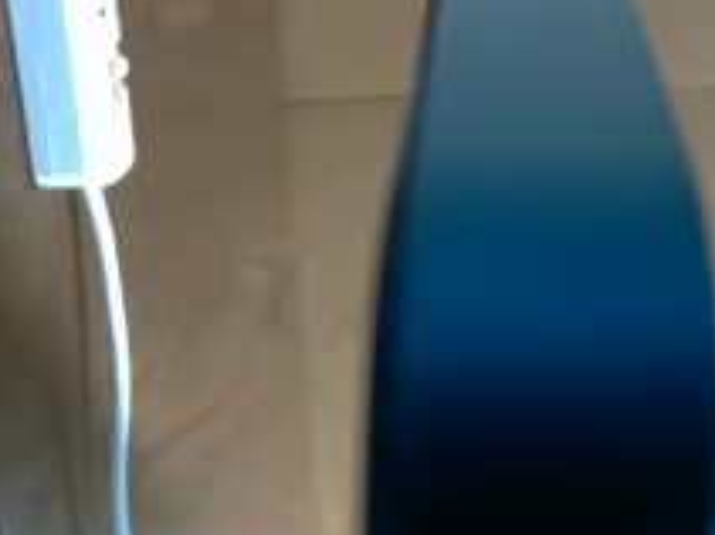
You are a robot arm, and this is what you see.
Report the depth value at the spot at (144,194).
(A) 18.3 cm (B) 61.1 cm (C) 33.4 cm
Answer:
B
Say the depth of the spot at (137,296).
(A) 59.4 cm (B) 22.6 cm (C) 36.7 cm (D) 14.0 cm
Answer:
A
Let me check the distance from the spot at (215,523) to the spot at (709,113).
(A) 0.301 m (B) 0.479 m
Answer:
B
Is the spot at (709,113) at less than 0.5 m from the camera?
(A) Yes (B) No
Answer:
B
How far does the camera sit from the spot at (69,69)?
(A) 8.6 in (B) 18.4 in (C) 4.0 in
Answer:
B
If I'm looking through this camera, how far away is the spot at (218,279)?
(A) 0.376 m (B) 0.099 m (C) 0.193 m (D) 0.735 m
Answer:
D
